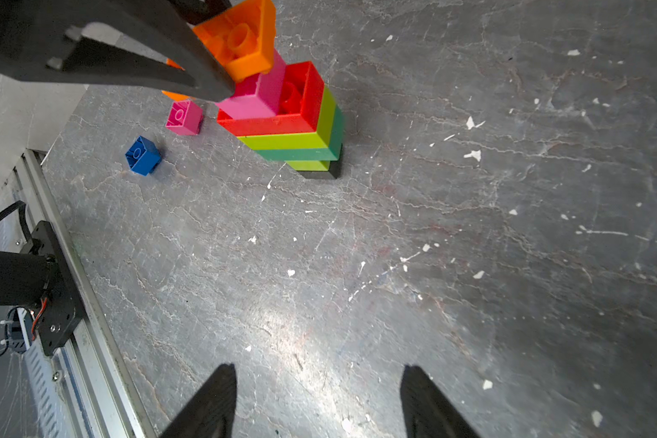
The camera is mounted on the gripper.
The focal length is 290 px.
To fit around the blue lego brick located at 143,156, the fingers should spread 3.6 cm.
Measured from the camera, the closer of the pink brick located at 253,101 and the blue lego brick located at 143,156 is the pink brick.
